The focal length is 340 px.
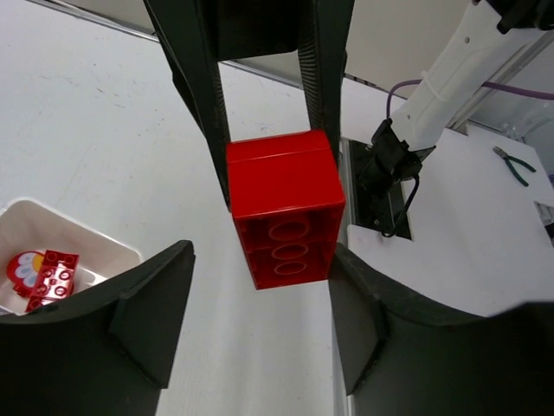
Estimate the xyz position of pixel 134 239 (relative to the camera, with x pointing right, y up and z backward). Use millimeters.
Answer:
(-178, -37, -445)

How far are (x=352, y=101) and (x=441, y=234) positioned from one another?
1.121 feet

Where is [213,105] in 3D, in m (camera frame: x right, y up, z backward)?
(-0.018, 0.034, -0.109)

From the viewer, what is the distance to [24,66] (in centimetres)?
52.9

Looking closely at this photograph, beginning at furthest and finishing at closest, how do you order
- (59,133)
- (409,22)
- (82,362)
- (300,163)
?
(409,22)
(59,133)
(300,163)
(82,362)

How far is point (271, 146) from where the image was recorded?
0.352 feet

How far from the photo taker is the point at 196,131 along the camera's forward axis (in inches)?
22.60

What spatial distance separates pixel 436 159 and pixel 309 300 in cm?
48.1

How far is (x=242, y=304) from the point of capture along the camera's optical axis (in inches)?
17.62

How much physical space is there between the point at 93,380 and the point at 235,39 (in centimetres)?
14.0

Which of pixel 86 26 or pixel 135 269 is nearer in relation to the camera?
pixel 135 269

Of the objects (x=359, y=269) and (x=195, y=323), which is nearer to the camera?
(x=359, y=269)

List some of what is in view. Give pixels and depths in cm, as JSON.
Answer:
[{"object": "shallow white rectangular plastic tray", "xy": [99, 247], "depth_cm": 36.1}, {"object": "red rectangular plastic lego brick", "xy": [285, 209], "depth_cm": 9.5}]

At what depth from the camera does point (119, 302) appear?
0.083 metres

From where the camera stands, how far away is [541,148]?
0.987 meters

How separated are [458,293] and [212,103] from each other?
1.975 feet

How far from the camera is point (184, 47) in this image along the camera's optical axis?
103mm

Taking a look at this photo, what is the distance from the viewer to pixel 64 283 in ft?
1.132
